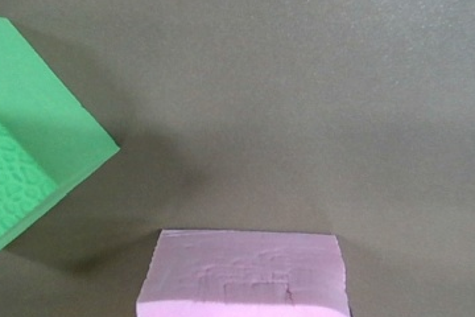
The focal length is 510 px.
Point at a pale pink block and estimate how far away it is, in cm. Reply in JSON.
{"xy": [221, 288], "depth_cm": 13.5}
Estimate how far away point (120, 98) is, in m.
0.178
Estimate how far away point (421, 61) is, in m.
0.183
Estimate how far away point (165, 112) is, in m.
0.180
